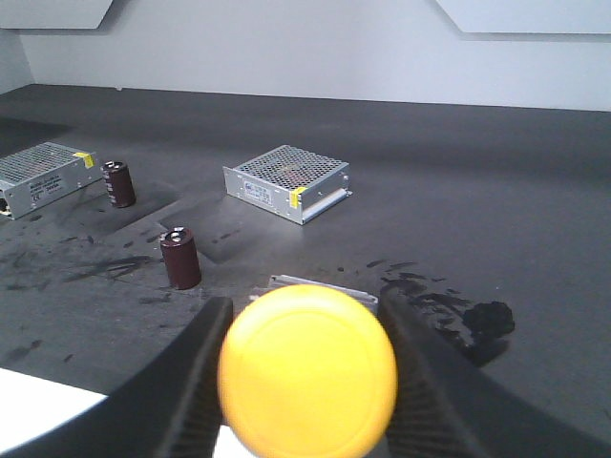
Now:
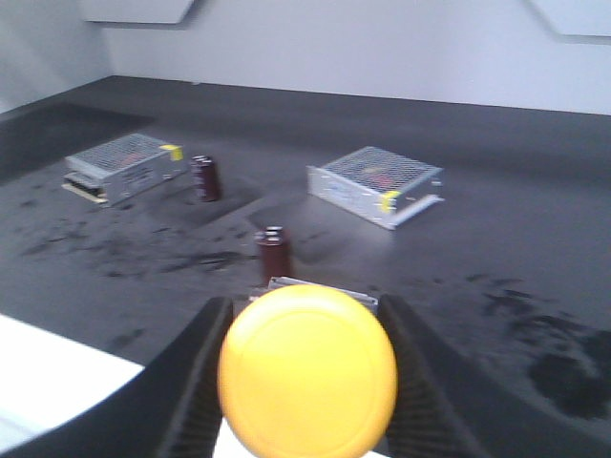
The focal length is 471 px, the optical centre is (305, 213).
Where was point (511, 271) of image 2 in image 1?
[407, 255]
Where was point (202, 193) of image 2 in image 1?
[113, 199]
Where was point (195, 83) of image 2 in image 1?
[116, 89]
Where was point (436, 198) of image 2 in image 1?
[345, 192]
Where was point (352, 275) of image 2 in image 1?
[260, 270]
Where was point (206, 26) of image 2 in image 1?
[124, 30]
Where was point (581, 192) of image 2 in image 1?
[478, 178]
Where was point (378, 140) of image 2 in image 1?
[296, 139]
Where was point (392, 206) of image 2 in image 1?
[300, 201]
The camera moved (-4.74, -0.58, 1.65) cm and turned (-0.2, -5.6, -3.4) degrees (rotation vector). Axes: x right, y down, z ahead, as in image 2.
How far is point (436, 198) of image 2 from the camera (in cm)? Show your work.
In image 1: (345, 192)
Lens distortion: small
Without the rotation = (345, 192) rotated by (0.2, 5.6, 3.4) degrees = (393, 194)
Shift in x = 393 - 436 = -43 px
Pixels from centre = 393 - 305 = 88 px
Depth = (focal length · move right - pixels from centre · move ahead) / shift = (471 · (-4.74) - 88 · 1.65) / (-43) = (-2232.54 - 145.2) / (-43) = -2377.74 / (-43) = 55.3 cm
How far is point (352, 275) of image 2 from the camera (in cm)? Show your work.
In image 1: (260, 270)
Lens distortion: small
Without the rotation = (260, 270) rotated by (0.2, 5.6, 3.4) degrees = (303, 267)
Shift in x = 303 - 352 = -49 px
Pixels from centre = 303 - 305 = -2 px
Depth = (focal length · move right - pixels from centre · move ahead) / shift = (471 · (-4.74) - (-2) · 1.65) / (-49) = (-2232.54 - (-3.3)) / (-49) = -2229.24 / (-49) = 45.5 cm
